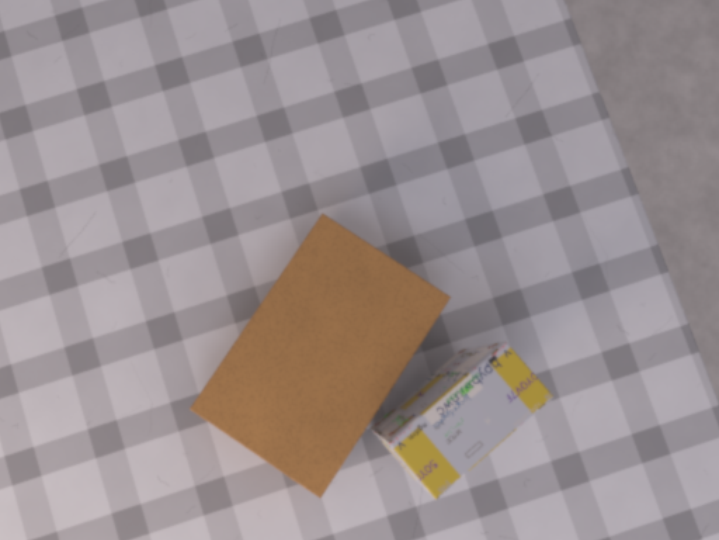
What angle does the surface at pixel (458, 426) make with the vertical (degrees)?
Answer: 90
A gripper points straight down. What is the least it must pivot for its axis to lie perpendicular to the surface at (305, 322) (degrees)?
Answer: 0
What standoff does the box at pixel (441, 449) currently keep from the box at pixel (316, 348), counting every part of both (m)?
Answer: 0.008
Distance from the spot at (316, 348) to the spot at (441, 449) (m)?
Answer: 0.103
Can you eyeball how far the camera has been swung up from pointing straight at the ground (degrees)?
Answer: 10
